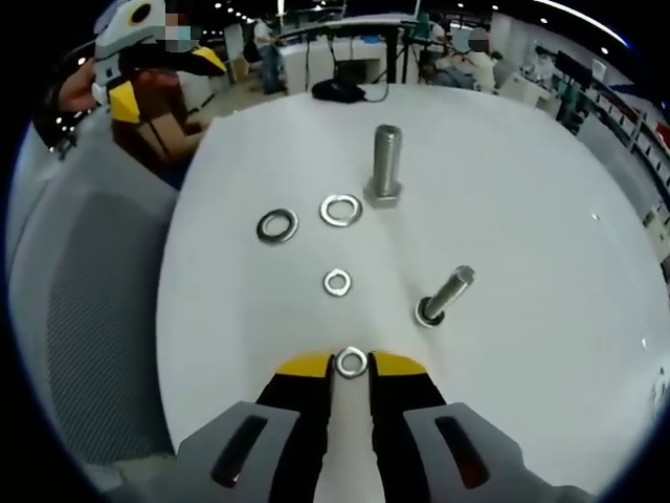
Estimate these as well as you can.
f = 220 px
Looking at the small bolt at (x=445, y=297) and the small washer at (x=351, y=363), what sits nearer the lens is the small bolt.
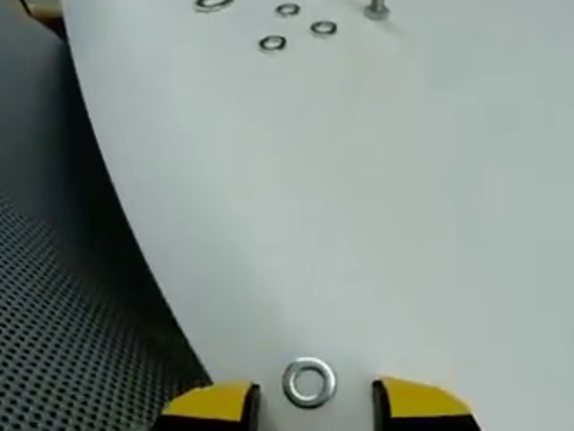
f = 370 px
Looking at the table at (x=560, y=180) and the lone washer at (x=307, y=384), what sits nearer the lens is the lone washer.
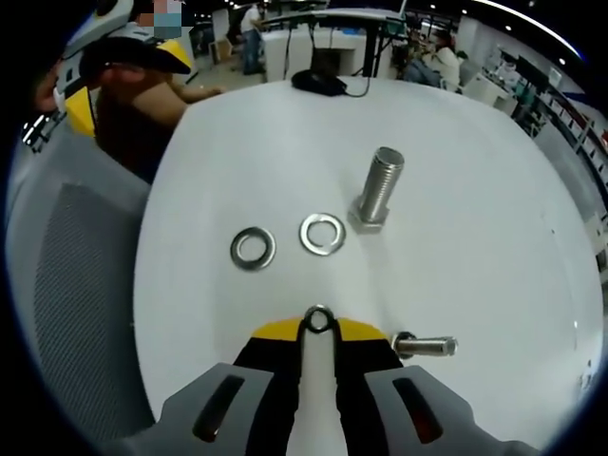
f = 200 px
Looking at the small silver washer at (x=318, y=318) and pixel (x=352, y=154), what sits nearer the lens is the small silver washer at (x=318, y=318).
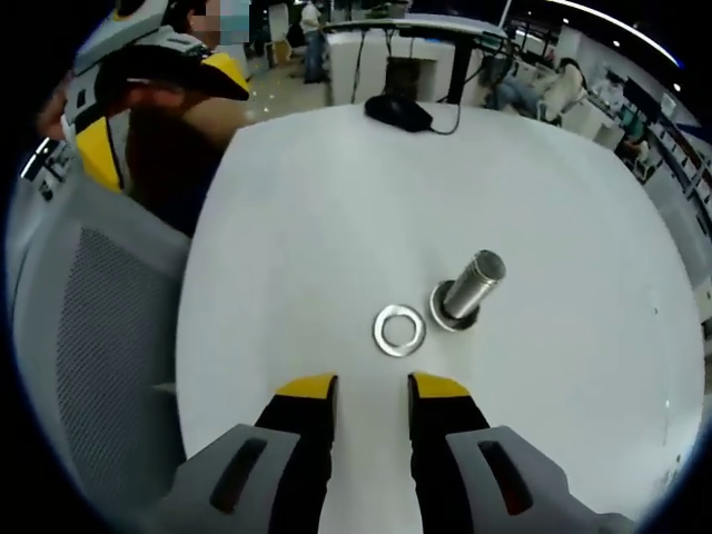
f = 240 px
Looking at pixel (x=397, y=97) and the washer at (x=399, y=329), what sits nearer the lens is the washer at (x=399, y=329).
